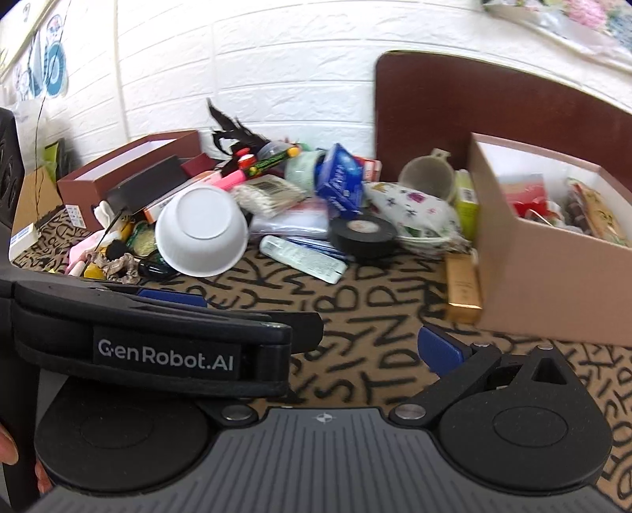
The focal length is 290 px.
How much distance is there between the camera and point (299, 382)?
0.216 meters

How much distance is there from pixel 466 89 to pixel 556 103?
163 millimetres

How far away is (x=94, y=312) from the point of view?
53mm

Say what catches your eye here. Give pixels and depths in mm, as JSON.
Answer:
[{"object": "pinkish-brown box", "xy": [553, 276], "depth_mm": 185}, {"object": "tipped white bowl", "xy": [202, 233], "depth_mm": 290}, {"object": "gold bar-shaped pack", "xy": [462, 284], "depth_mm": 264}, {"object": "black tape roll", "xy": [362, 233], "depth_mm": 322}, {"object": "brown box", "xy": [130, 162], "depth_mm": 407}]

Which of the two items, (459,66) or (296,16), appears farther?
(296,16)

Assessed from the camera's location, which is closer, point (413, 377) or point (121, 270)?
point (413, 377)

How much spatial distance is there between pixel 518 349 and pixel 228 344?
25.8cm

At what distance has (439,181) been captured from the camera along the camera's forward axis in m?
0.417

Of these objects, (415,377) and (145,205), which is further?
(145,205)

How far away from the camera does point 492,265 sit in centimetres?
23.0

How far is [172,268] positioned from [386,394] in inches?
10.75

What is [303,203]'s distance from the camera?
387 millimetres

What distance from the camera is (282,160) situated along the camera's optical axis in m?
0.401

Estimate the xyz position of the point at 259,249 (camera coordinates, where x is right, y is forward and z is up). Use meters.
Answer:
(-0.080, 0.364, 0.008)

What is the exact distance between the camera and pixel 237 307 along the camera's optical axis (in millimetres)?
283

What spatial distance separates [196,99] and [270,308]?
507 mm

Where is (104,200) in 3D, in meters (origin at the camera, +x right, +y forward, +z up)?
(-0.351, 0.372, 0.088)

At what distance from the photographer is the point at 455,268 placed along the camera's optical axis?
0.285m
